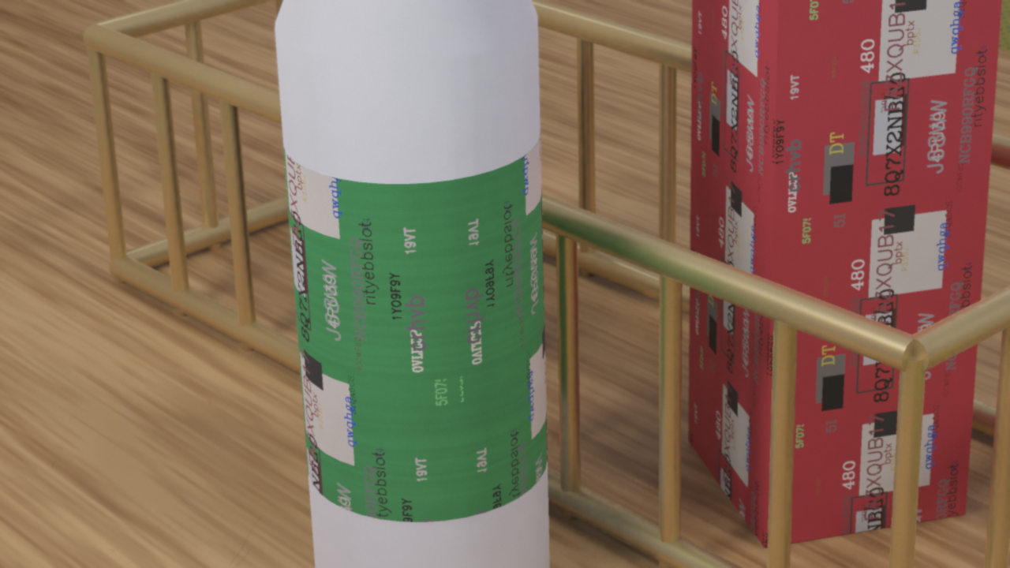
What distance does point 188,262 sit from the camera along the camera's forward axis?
932 mm

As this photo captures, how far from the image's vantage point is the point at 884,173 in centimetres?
66.2

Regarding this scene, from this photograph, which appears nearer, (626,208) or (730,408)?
(730,408)

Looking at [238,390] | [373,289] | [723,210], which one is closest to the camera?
[373,289]

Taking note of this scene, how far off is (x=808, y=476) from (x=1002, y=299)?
0.373ft

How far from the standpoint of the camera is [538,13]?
2.874ft

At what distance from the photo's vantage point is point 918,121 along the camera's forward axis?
0.66 m

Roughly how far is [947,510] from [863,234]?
0.11 meters

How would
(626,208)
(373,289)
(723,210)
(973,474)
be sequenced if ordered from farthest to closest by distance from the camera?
(626,208) > (973,474) > (723,210) > (373,289)

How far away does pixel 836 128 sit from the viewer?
2.137 feet

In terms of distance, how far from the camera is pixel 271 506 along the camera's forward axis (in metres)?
0.74

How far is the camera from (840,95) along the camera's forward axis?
0.65m

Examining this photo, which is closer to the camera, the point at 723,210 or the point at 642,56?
the point at 723,210

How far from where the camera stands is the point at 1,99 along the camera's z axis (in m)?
1.13

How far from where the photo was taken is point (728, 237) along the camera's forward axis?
70.1 centimetres

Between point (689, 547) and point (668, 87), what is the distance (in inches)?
8.60

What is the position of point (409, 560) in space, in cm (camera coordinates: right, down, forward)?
(-2.9, 8.4, 65.8)

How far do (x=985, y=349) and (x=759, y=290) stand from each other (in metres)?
0.24

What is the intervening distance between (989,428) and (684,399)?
0.11 metres

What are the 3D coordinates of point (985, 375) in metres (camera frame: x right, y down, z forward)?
(0.182, 0.035, 0.815)

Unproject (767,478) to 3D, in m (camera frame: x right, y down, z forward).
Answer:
(0.085, 0.063, 0.696)

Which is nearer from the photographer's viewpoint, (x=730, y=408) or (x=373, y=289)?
(x=373, y=289)

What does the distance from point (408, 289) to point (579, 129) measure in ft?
0.91
